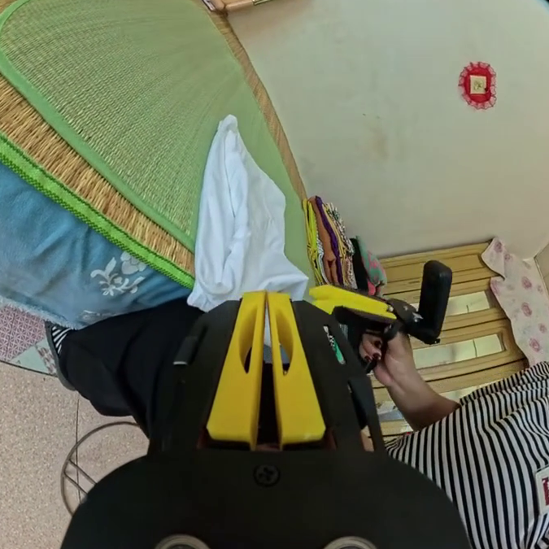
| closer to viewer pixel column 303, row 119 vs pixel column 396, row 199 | pixel column 303, row 119 |
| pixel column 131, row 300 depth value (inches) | 11.0 |
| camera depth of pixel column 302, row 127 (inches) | 47.2 |
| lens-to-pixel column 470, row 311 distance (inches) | 66.9 |
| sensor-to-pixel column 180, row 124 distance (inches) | 13.3 |
